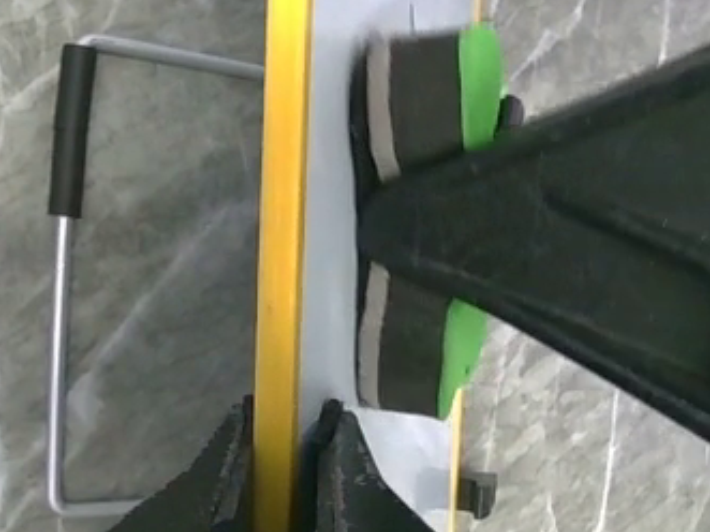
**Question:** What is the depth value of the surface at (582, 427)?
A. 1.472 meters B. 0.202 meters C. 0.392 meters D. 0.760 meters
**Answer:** C

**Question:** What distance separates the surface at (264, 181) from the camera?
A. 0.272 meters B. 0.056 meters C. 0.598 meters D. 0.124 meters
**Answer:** D

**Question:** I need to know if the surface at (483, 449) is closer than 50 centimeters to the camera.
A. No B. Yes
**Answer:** B

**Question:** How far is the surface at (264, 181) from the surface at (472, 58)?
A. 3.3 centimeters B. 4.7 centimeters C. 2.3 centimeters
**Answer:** B

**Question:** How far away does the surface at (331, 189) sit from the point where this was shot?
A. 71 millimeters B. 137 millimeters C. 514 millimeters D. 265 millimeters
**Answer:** B

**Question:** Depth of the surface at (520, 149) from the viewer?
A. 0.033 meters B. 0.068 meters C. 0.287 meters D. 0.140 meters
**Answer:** D

